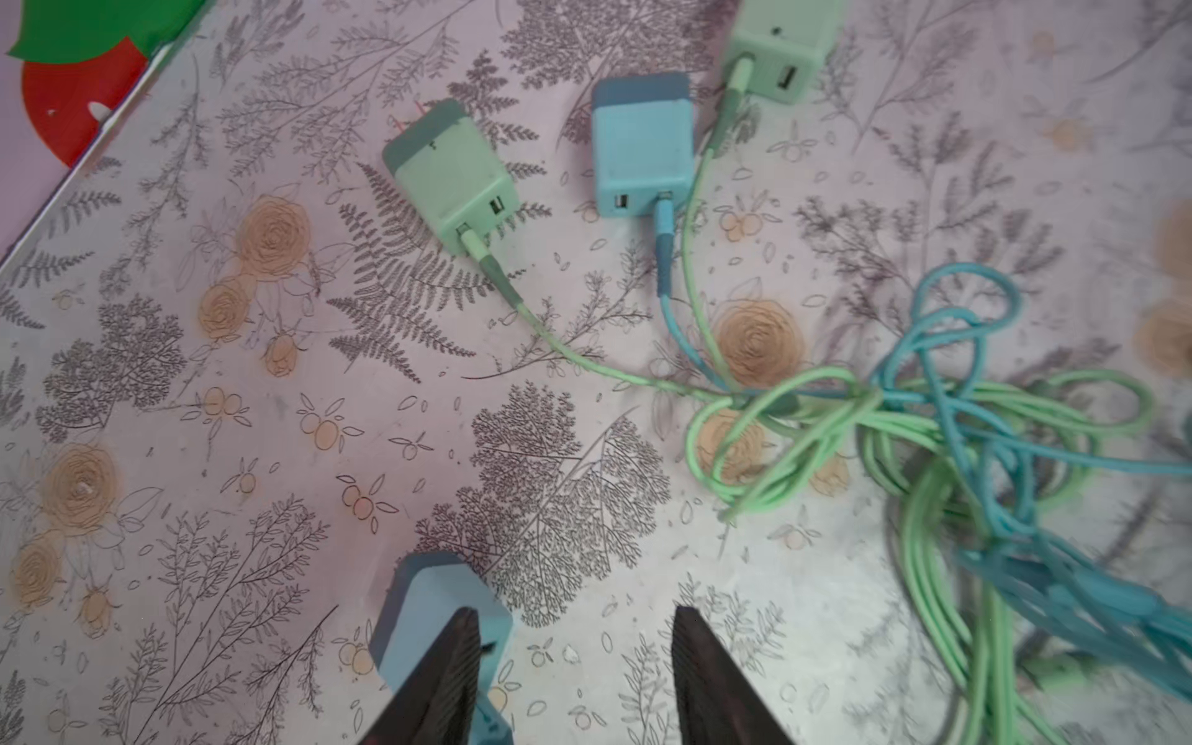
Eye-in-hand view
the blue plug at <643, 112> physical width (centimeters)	4.0
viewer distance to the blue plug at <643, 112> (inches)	6.6
